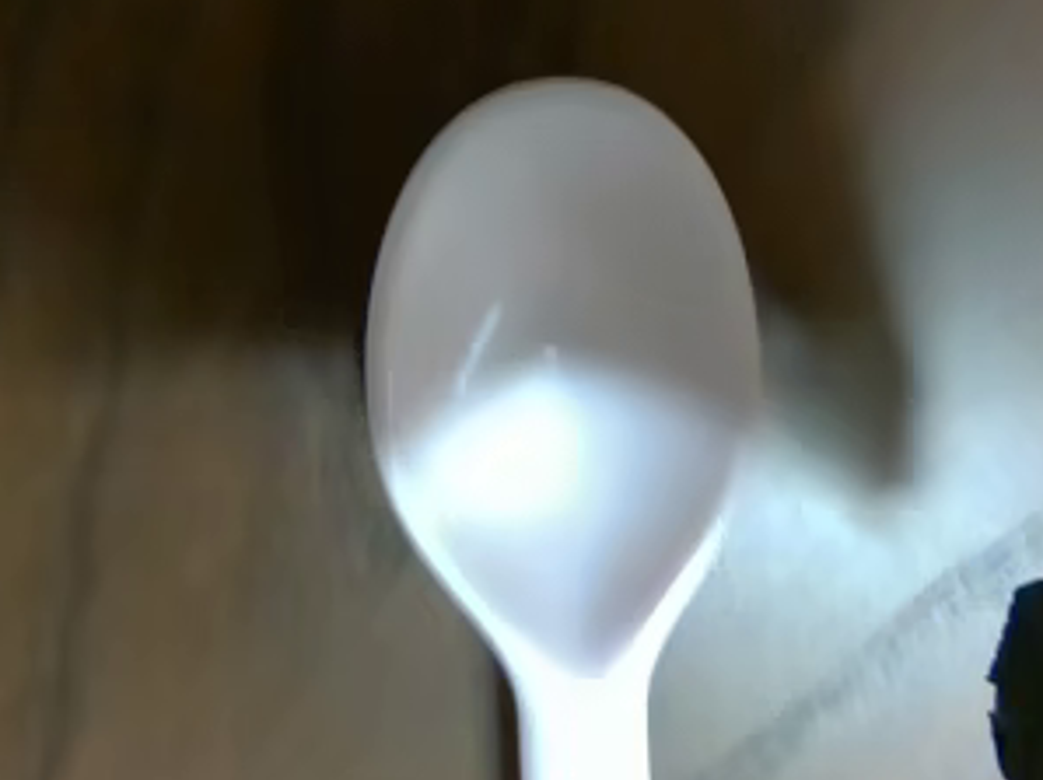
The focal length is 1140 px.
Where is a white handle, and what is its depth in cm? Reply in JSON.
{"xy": [586, 757], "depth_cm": 11.1}
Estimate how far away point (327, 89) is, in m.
0.09
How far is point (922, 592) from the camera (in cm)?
11.1
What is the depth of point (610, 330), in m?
0.09
